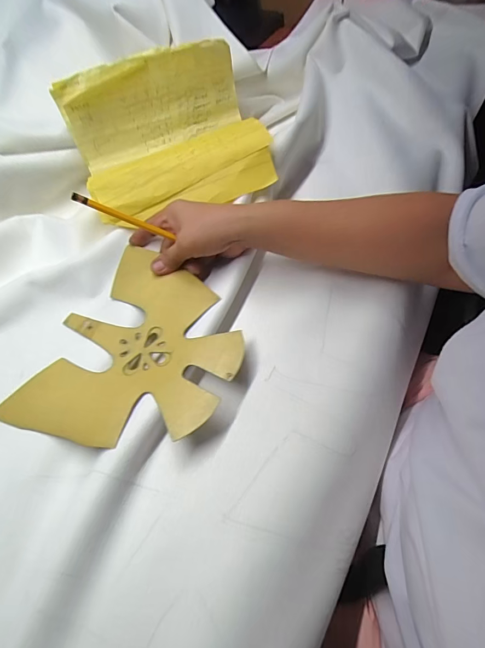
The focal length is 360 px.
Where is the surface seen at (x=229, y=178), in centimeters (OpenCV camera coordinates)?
(-1.5, -17.3, 43.2)

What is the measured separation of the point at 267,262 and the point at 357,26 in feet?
1.466

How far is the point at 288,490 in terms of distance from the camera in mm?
305

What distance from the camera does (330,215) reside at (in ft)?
1.180

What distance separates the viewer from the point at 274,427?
0.332 meters

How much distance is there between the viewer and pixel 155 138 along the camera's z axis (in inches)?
19.41

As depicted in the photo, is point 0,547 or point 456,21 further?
point 456,21

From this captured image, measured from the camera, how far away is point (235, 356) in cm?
34.4

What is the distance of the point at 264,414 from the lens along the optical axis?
1.116ft

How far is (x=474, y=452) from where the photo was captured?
22.4cm

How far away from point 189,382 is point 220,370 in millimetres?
31

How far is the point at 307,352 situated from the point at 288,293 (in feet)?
0.246

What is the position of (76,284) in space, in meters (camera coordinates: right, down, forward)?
(-0.194, -0.046, 0.423)

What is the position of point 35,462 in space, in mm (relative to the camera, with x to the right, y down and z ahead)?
(-185, 124, 325)

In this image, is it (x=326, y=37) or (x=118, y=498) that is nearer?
(x=118, y=498)

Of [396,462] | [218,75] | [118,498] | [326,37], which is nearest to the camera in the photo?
[118,498]

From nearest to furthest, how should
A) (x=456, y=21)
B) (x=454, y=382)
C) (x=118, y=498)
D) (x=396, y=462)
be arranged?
(x=454, y=382)
(x=118, y=498)
(x=396, y=462)
(x=456, y=21)

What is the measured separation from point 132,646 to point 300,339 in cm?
28.1

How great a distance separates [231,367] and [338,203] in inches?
7.76

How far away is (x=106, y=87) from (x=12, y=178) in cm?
16.2

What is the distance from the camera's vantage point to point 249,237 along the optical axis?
0.373 meters

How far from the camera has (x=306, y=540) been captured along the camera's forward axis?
0.295m

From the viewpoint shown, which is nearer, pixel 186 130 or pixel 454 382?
pixel 454 382
